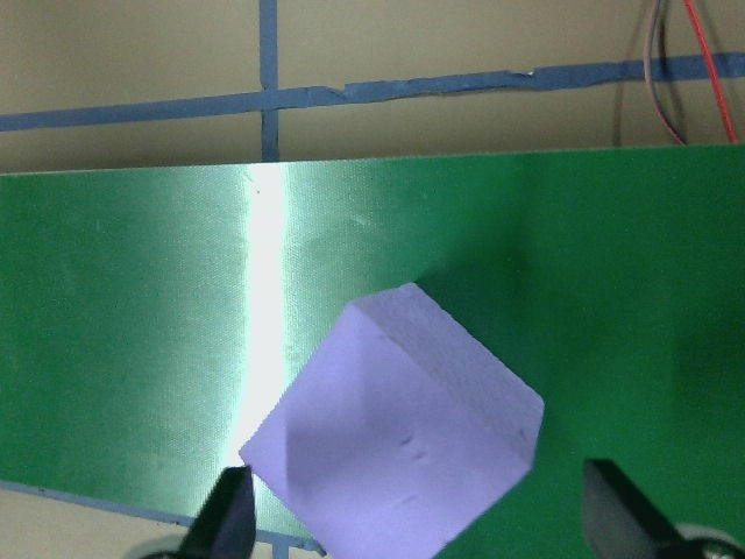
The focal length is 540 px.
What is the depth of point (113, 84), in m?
0.307
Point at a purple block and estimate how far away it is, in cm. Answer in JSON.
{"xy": [402, 431], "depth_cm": 13.1}
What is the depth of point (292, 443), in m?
0.140
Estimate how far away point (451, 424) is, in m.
0.127
